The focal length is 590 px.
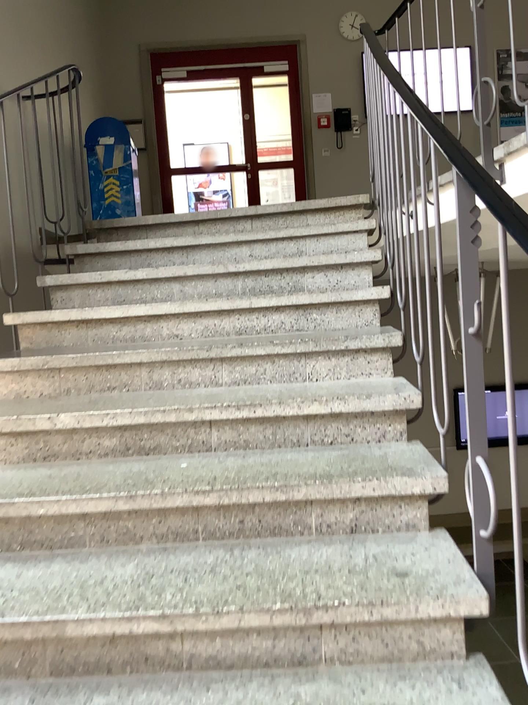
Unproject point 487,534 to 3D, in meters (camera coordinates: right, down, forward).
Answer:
(0.49, 0.41, 1.27)

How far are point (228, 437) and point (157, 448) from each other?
227 millimetres

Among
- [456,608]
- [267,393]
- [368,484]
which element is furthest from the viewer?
[267,393]

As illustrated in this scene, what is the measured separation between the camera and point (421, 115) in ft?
3.70

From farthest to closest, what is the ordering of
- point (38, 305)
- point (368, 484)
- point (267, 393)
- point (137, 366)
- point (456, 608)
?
point (38, 305) → point (137, 366) → point (267, 393) → point (368, 484) → point (456, 608)

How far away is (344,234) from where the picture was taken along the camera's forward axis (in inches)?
118

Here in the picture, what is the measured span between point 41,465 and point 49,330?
2.79 feet

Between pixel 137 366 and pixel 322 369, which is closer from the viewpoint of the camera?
pixel 322 369

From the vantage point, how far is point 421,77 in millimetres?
2764

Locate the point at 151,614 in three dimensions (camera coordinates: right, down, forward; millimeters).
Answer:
(-244, 588, 1279)

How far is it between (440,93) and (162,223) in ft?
4.97

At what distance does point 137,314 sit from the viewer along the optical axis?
8.09 feet

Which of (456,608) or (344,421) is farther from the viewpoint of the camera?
(344,421)

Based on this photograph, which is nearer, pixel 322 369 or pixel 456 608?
pixel 456 608

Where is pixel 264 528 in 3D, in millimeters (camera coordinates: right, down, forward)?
(3, 486, 1549)

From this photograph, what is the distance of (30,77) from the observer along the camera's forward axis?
3.67 metres

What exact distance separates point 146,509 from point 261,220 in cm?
197

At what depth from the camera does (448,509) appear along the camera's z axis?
1.59 metres

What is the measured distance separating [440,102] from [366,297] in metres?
0.98

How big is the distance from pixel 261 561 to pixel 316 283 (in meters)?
1.40

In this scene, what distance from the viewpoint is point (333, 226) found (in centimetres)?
307

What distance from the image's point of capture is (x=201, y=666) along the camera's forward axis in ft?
4.14

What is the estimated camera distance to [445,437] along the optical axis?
1.60 meters
